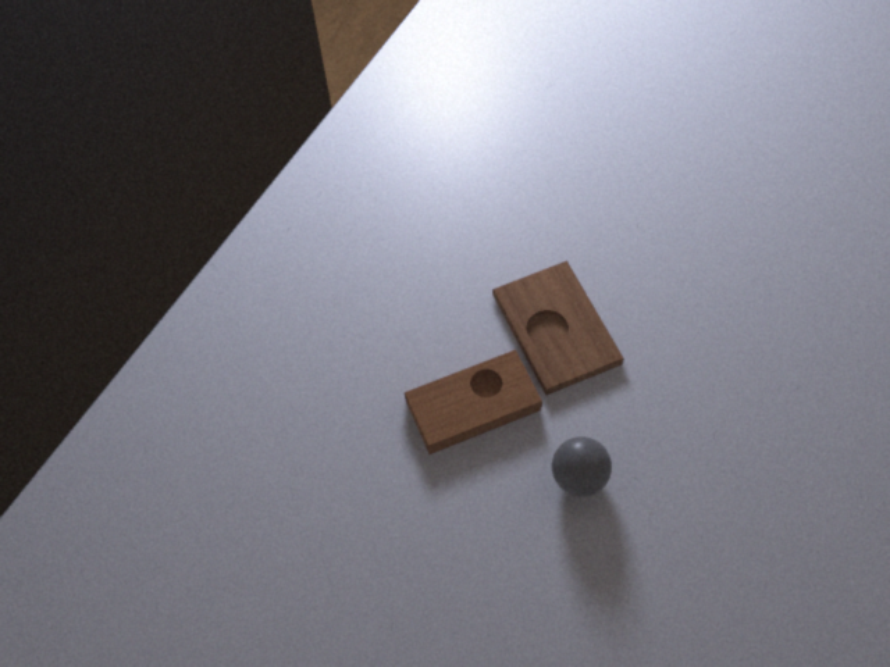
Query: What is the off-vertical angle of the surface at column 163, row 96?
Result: 0°
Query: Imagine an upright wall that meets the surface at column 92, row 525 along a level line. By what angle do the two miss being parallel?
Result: 90°
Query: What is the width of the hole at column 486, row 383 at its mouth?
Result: 0.021 m
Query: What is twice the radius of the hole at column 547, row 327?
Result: 0.028 m
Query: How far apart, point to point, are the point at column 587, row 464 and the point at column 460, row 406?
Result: 0.093 m
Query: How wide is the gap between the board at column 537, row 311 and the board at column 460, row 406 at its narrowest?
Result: 0.007 m
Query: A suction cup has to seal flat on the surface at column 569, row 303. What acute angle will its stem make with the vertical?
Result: 0°
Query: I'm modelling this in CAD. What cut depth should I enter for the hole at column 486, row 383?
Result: 0.008 m
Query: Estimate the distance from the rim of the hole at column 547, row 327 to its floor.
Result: 0.005 m
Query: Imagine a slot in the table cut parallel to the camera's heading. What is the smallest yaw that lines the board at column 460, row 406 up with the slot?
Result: 72°
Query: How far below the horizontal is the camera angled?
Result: 60°
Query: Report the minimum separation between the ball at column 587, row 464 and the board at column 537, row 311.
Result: 0.043 m
